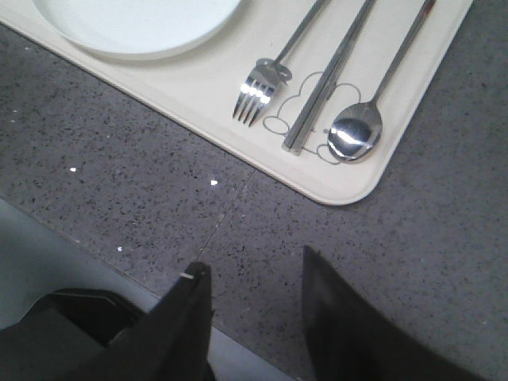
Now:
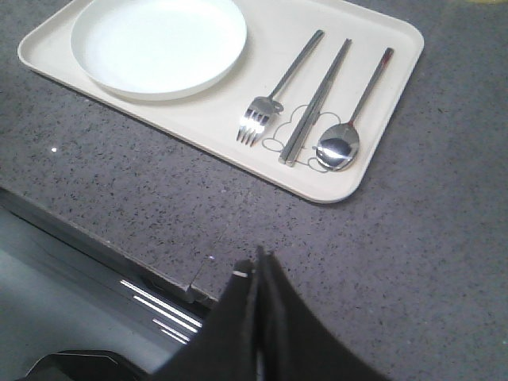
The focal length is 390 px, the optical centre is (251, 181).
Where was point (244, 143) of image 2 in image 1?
[241, 122]
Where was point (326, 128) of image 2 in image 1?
[342, 107]
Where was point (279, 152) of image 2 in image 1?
[283, 136]
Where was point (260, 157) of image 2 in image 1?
[260, 141]
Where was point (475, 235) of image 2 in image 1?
[506, 250]
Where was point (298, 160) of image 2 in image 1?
[305, 147]
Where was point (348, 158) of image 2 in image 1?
[366, 145]
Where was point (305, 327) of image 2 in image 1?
on the gripper
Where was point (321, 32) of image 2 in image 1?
out of view
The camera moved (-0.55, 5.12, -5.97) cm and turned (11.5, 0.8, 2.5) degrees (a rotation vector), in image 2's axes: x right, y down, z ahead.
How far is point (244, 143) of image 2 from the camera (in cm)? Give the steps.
Match in image 1: (241, 122)
Lens distortion: small
Without the rotation = (241, 122) rotated by (-11.5, -0.8, -2.5) degrees = (235, 201)
Parallax in y = 201 − 143 = 58 px
Pixels from centre = 201 − 181 = 20 px
Depth = (focal length × move down − pixels from centre × move ahead) / parallax = (390 × 5.12 − 20 × (-5.97)) / 58 = (1996.8 − (-119.4)) / 58 = 2116.2 / 58 = 36.5 cm
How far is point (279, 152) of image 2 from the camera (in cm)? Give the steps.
Match in image 1: (283, 136)
Lens distortion: small
Without the rotation = (283, 136) rotated by (-11.5, -0.8, -2.5) degrees = (277, 213)
Parallax in y = 213 − 152 = 61 px
Pixels from centre = 213 − 181 = 32 px
Depth = (focal length × move down − pixels from centre × move ahead) / parallax = (390 × 5.12 − 32 × (-5.97)) / 61 = (1996.8 − (-191.04)) / 61 = 2187.84 / 61 = 35.9 cm
